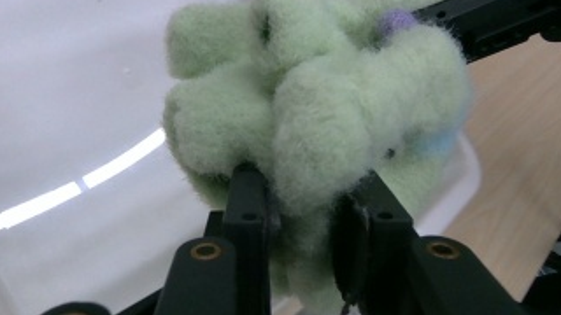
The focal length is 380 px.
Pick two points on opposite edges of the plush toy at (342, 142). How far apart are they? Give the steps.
Actual size ≈ 6.9 cm
Edges: (177, 159), (457, 131)
Size in pixels = √((457 - 177)² + (159 - 131)²) = 281 px
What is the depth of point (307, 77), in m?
0.077
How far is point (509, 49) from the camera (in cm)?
40.0
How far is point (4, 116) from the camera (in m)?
0.179
